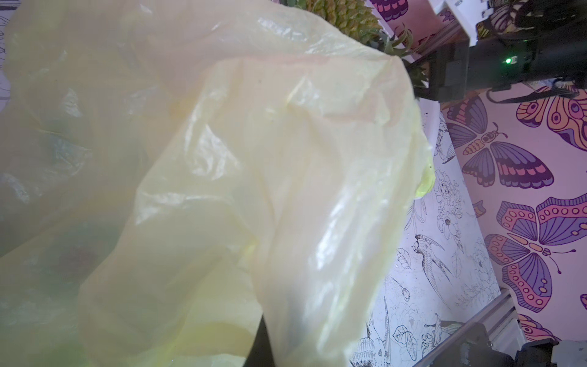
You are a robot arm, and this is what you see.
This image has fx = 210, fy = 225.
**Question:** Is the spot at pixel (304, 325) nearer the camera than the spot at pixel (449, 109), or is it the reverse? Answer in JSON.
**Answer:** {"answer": "spot at pixel (304, 325)"}

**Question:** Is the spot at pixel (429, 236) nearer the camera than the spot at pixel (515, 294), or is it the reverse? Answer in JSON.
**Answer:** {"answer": "spot at pixel (429, 236)"}

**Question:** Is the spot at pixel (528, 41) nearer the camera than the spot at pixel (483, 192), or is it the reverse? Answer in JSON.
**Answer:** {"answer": "spot at pixel (528, 41)"}

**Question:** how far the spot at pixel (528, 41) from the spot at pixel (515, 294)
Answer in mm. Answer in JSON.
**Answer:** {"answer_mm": 651}

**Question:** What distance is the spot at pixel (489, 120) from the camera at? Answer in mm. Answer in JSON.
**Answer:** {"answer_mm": 603}

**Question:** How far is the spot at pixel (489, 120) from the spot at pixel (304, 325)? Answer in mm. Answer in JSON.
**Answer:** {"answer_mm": 823}

